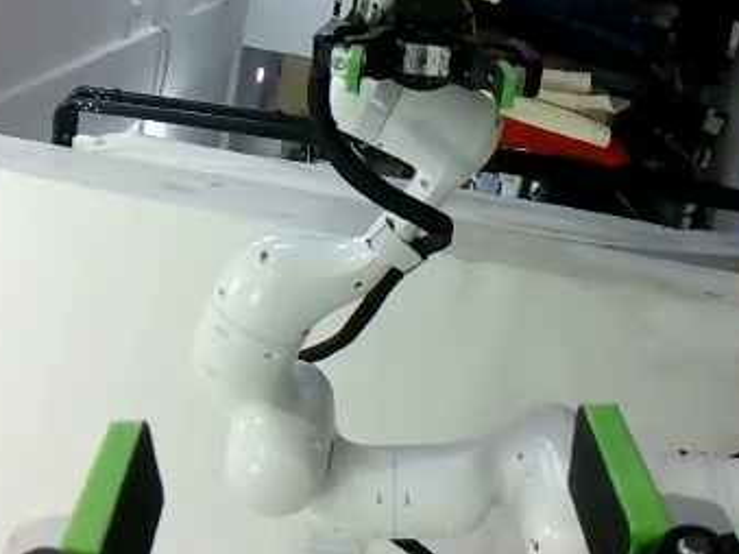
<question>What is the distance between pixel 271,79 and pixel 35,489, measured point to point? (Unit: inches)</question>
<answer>177.5 in</answer>
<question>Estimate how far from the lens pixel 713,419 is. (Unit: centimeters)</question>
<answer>207.2 cm</answer>
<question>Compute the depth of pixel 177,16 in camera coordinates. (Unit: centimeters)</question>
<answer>419.3 cm</answer>
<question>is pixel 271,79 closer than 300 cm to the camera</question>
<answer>no</answer>
